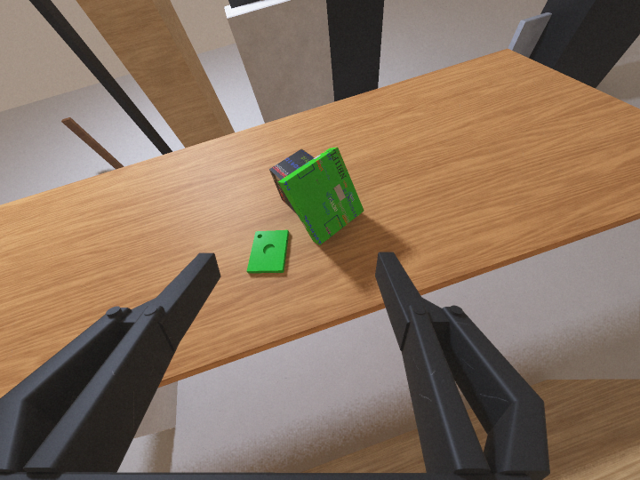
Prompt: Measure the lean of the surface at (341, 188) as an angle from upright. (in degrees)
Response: 30°

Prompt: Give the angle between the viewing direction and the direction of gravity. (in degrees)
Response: 33°

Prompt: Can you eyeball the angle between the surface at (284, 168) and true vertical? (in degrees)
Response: 90°

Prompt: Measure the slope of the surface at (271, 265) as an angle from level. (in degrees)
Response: 0°

